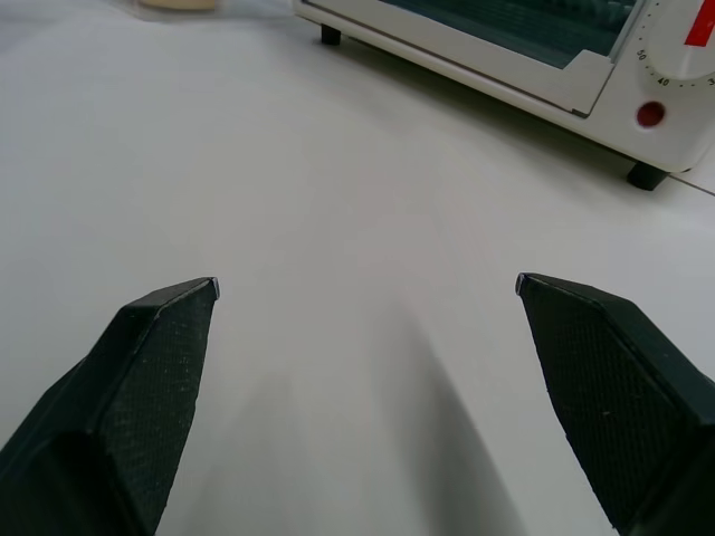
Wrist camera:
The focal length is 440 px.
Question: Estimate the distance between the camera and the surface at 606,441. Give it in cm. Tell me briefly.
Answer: 7.0 centimeters, roughly.

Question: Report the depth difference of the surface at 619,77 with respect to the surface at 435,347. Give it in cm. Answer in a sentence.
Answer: The gap is 8.9 centimeters.

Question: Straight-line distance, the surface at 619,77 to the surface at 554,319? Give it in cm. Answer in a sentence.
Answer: They're about 20.5 centimeters apart.

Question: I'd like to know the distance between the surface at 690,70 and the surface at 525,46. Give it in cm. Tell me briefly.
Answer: roughly 9.2 centimeters

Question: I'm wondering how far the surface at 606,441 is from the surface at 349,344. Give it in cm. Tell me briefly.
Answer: roughly 7.9 centimeters

